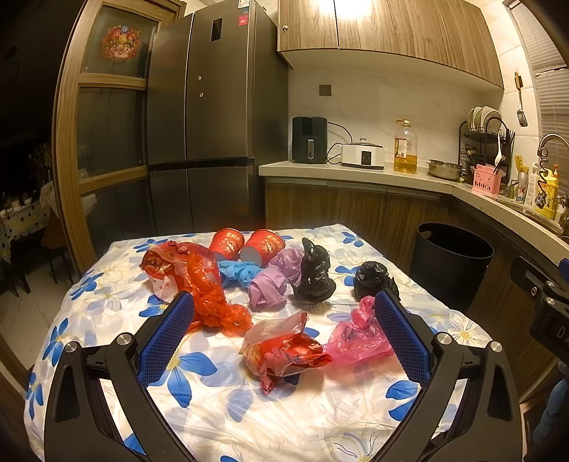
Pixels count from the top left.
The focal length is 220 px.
So which is further, the black bin near (449, 259) or the long red bag near (199, 284)? Answer in JSON. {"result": "black bin"}
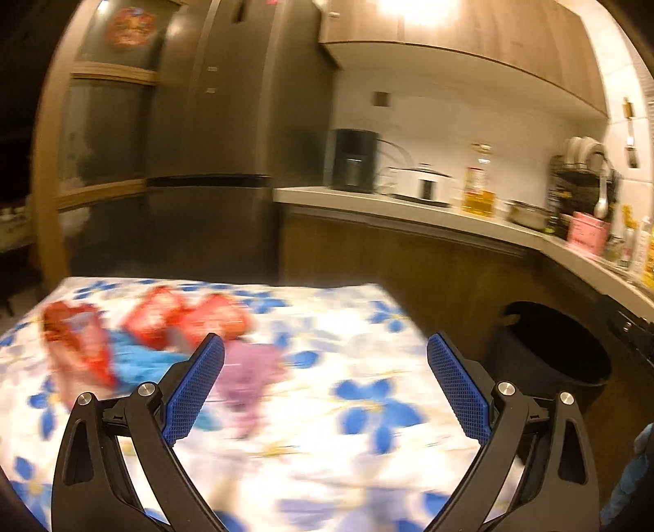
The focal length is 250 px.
So which is further, the light L-shaped counter near (409, 208) or the floral tablecloth near (367, 335)? Answer in JSON. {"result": "light L-shaped counter"}
